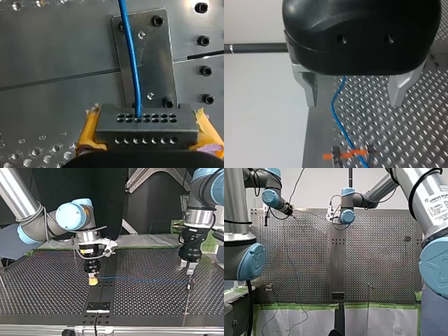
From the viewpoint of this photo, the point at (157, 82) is twenty-seven centimetres away.
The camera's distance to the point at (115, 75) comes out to twenty-seven centimetres.
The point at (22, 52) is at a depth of twenty-six centimetres.
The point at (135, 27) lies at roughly twenty-five centimetres from the camera.
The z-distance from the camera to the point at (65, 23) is twenty-five centimetres.
